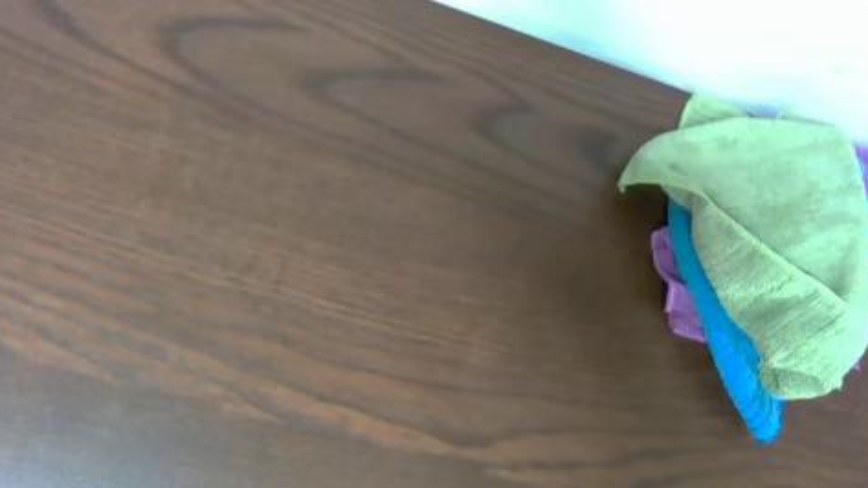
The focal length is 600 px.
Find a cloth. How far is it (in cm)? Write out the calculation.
Pixel: (764, 177)
Opposite edges: (690, 102), (865, 345)
Size in pixels = √((865 − 690)² + (345 − 102)²) = 299 px
Real size ≈ 23.3 cm
Distance from the camera = focal length × real size / size in pixels = 600 × 23.3 / 299 = 46.8 cm
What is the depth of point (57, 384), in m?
0.368
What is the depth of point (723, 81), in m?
0.510
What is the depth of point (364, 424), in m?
0.400
